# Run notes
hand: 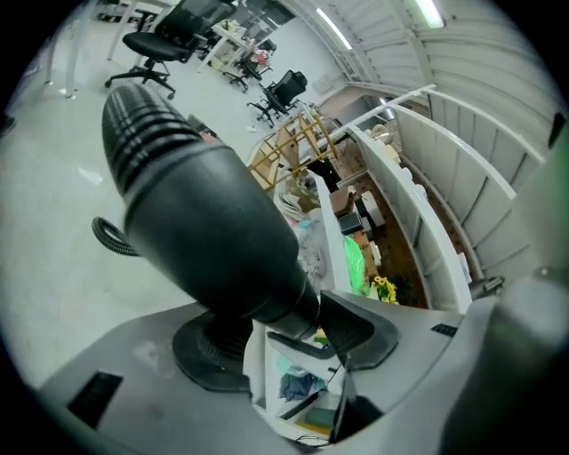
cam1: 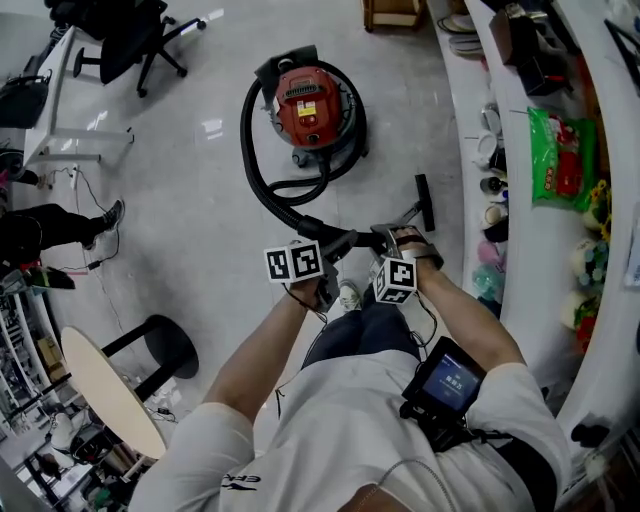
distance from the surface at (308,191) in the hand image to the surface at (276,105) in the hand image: 1.95 m
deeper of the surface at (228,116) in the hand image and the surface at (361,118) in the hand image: the surface at (228,116) in the hand image
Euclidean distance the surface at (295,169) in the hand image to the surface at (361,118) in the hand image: 0.76 m
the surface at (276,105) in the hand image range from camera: 1.87 m
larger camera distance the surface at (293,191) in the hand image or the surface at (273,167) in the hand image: the surface at (273,167) in the hand image
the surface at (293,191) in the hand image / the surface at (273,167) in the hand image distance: 0.51 m
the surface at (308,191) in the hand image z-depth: 1.20 m
